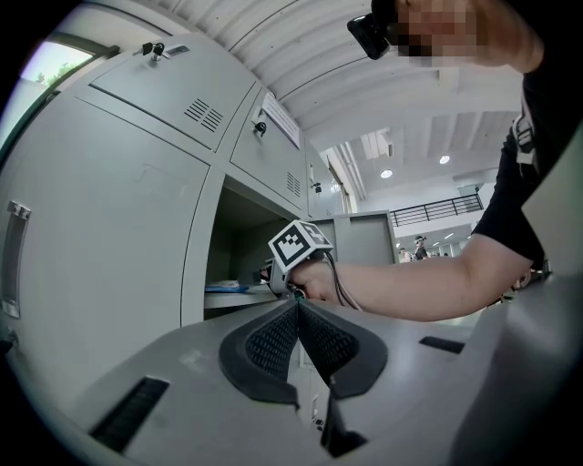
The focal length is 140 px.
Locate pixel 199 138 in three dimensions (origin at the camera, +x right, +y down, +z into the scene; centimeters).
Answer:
(-15.4, -15.6, 17.6)

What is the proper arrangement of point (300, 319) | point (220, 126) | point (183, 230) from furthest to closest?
point (220, 126) → point (183, 230) → point (300, 319)

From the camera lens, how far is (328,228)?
378 millimetres

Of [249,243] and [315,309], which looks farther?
[249,243]

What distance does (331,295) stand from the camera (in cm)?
20.6

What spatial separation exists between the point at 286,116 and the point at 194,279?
2.083ft

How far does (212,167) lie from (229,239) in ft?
1.569

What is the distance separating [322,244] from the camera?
0.741 feet

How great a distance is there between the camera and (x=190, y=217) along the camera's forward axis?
160 mm

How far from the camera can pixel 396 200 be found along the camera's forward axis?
5.038 m

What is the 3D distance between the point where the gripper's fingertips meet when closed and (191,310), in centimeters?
14.6

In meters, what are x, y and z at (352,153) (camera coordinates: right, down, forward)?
(2.080, -2.764, 4.177)

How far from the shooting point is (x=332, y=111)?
1248 millimetres

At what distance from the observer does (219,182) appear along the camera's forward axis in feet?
0.668

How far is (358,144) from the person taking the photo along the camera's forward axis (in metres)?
3.836

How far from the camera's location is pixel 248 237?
0.568 m

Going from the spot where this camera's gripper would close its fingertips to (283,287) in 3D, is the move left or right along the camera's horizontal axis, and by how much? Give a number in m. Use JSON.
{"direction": "left", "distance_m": 0.023}

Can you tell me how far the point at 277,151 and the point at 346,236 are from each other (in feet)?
1.015

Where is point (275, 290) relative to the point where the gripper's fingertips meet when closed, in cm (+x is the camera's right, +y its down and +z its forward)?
(-3.6, 4.2, 10.3)

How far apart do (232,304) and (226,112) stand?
401 mm

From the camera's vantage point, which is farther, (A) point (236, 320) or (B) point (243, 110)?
(B) point (243, 110)

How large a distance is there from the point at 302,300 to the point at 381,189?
23.070ft

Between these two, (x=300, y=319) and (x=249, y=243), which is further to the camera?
(x=249, y=243)

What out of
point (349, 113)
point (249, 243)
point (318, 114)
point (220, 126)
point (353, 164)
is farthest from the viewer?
point (353, 164)

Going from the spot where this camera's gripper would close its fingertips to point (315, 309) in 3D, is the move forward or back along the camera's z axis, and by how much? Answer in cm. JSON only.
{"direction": "back", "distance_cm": 2.1}

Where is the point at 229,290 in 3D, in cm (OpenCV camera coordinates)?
(-14.4, 13.1, 28.0)

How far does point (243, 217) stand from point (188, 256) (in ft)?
0.985
